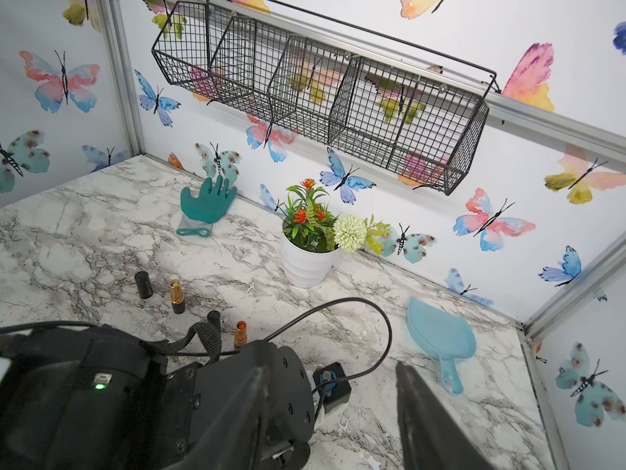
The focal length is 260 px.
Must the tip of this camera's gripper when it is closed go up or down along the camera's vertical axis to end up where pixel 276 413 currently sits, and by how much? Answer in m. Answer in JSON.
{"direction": "down", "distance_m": 0.044}

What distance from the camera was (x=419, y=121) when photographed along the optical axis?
1.596ft

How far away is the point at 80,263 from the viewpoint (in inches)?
19.40

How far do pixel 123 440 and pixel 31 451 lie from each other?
0.034m

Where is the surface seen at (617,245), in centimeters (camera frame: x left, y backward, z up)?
(-58.9, -47.8, -2.0)

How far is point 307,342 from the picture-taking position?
0.470 meters

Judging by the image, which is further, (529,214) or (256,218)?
(256,218)

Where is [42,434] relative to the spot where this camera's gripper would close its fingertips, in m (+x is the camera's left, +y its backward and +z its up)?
(0.119, -0.021, -0.028)

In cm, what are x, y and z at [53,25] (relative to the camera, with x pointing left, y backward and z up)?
(53.9, -56.9, 40.4)

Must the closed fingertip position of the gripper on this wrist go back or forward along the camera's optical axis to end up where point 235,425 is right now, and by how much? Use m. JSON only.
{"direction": "back", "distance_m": 0.023}

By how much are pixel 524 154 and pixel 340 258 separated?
421 millimetres

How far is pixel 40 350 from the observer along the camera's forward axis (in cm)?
12.8

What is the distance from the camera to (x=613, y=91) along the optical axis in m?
0.390

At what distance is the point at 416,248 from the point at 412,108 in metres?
0.314

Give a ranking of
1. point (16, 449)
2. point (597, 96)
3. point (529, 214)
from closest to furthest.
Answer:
point (16, 449) → point (597, 96) → point (529, 214)

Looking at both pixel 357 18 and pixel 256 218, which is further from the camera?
pixel 256 218

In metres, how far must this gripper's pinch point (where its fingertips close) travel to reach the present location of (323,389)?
0.166

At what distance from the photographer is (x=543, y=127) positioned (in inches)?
16.52

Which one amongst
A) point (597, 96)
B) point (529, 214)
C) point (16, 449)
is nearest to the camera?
point (16, 449)

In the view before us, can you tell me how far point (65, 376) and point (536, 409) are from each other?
2.187ft

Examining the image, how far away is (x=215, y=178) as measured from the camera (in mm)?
787

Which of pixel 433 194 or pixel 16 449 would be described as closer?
pixel 16 449

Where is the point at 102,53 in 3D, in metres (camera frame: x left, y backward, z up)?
(0.510, -0.661, 0.412)

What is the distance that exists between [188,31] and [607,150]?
82.0 cm

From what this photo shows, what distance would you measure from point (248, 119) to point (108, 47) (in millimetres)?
376

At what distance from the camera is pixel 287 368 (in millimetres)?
176

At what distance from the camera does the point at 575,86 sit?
1.325 ft
